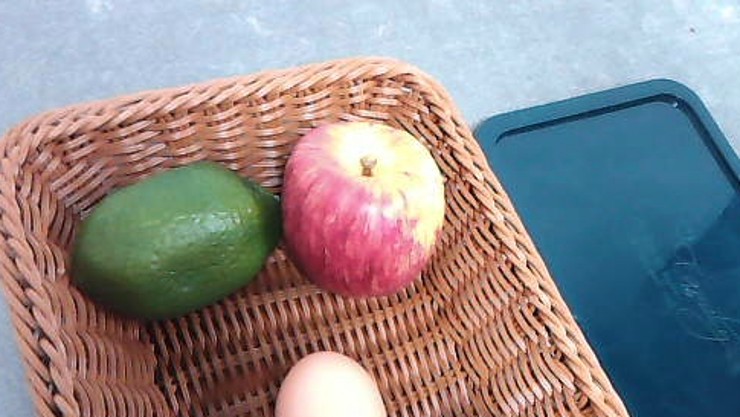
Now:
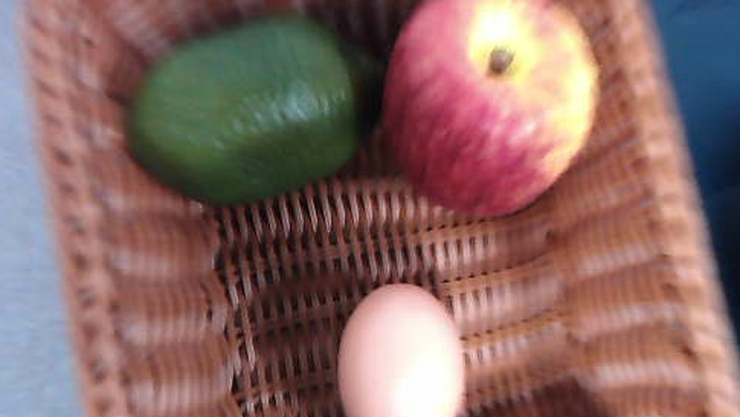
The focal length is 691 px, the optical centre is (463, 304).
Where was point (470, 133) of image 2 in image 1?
[354, 212]
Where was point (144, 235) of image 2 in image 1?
[94, 348]
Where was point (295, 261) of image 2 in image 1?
[225, 366]
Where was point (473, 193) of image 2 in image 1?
[366, 266]
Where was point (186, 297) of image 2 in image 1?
[135, 400]
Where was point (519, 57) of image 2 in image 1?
[381, 160]
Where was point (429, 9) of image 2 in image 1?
[308, 136]
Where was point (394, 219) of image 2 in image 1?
[306, 317]
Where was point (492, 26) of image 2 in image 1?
[357, 141]
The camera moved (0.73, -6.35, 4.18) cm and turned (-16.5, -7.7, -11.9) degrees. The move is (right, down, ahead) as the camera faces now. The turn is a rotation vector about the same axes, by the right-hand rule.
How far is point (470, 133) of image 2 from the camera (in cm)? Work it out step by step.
Match in image 1: (354, 212)
Lens distortion: small
With the camera's turn undone = (354, 212) rotated by (16.5, 7.7, 11.9) degrees = (487, -14)
Disparity in y = -14 - 133 = -147 px
Pixels from centre = -14 - 304 = -318 px
Depth = (focal length * move down - pixels from centre * move ahead) / disparity = (691 * (-6.35) - (-318) * 4.18) / (-147) = (-4387.85 - (-1329.24)) / (-147) = -3058.61 / (-147) = 20.8 cm
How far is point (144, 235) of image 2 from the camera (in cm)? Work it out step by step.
Match in image 1: (94, 348)
Lens distortion: small
With the camera's turn undone = (94, 348) rotated by (16.5, 7.7, 11.9) degrees = (214, 84)
Disparity in y = 84 - 235 = -151 px
Pixels from centre = 84 - 304 = -220 px
Depth = (focal length * move down - pixels from centre * move ahead) / disparity = (691 * (-6.35) - (-220) * 4.18) / (-151) = (-4387.85 - (-919.6)) / (-151) = -3468.25 / (-151) = 23.0 cm
